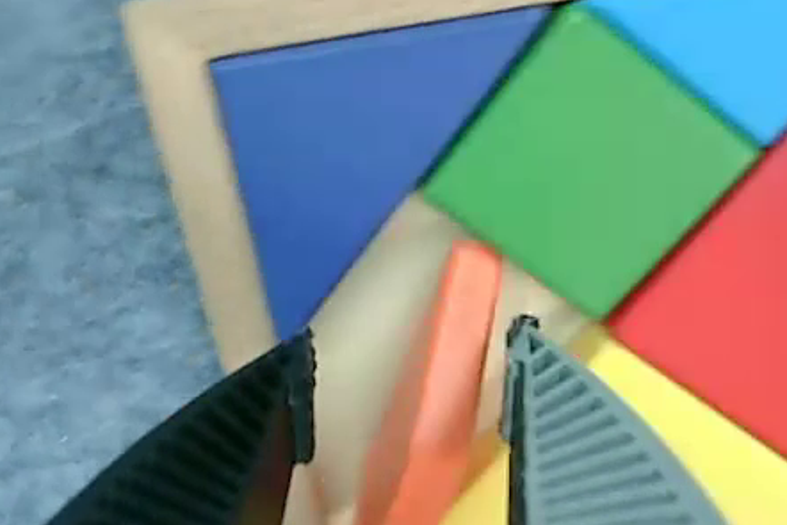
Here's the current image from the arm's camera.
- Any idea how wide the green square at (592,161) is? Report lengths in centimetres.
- It measures about 3.5 cm.
